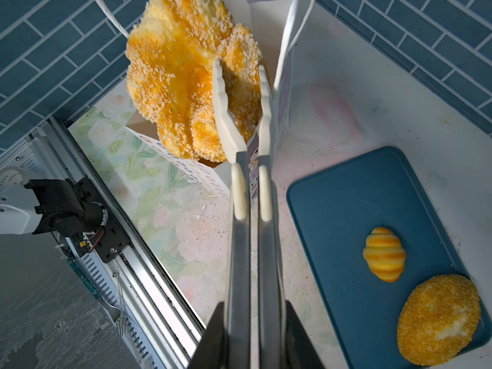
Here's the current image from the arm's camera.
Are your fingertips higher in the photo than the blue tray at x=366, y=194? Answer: No.
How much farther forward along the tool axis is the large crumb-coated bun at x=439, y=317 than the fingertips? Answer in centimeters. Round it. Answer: Approx. 15 cm.
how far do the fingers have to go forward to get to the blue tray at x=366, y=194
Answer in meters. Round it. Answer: The blue tray at x=366, y=194: 0.33 m.
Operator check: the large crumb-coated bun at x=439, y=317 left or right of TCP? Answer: Right, that's it.
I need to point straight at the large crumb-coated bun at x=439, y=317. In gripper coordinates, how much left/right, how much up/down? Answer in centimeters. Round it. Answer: You'd move 31 cm to the right and 23 cm down.
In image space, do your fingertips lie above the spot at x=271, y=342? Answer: Yes.
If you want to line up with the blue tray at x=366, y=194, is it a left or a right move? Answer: From what I can see, right.
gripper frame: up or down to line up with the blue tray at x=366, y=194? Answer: For pointing at the blue tray at x=366, y=194, the required vertical shift in the gripper's frame is down.
